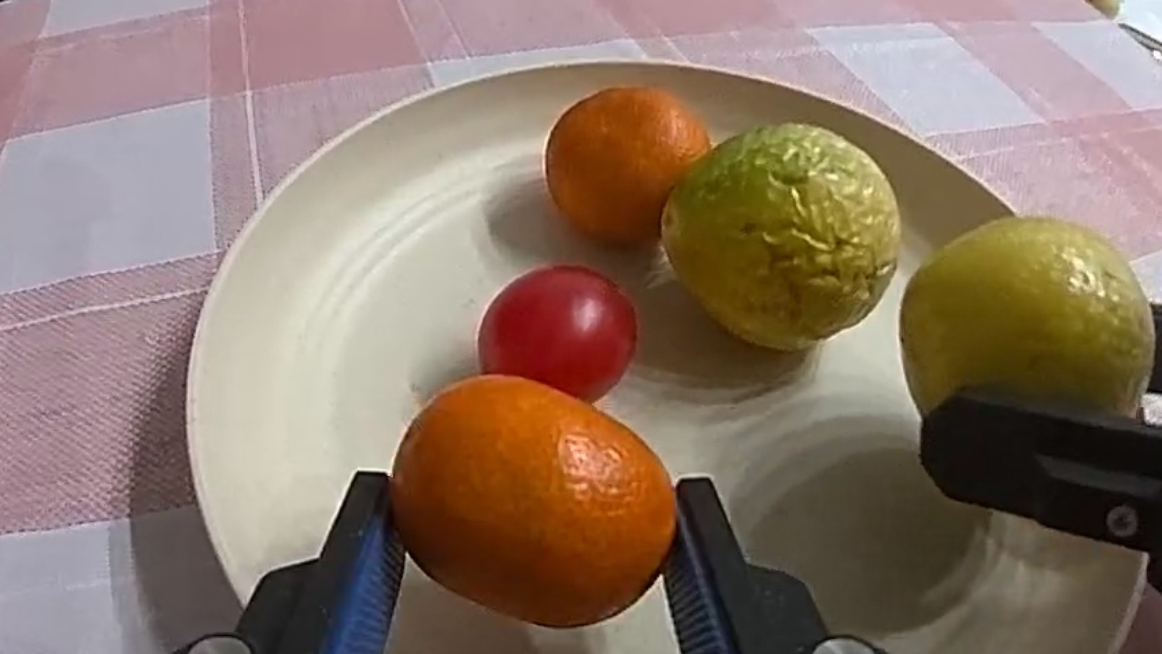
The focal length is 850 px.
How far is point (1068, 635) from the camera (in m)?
0.14
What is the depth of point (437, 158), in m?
0.25
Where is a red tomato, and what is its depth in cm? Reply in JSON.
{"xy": [558, 327], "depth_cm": 18.8}
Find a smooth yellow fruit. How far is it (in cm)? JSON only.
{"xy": [1031, 307], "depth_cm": 13.9}
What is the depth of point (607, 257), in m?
0.24
